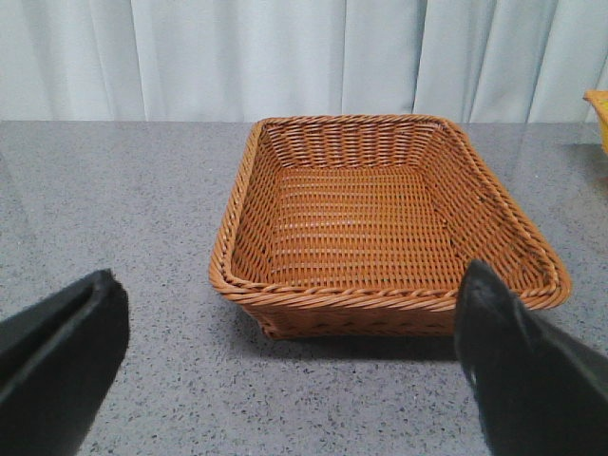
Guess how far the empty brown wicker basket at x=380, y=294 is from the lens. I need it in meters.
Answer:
0.292 m.
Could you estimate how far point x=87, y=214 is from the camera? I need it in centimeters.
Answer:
50.5 cm.
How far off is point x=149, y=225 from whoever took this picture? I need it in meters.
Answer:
0.484 m.
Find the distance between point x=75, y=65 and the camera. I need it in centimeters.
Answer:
70.5 cm.
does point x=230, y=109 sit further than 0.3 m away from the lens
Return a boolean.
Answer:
True
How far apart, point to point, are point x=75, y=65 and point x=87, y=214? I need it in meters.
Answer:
0.317 m.
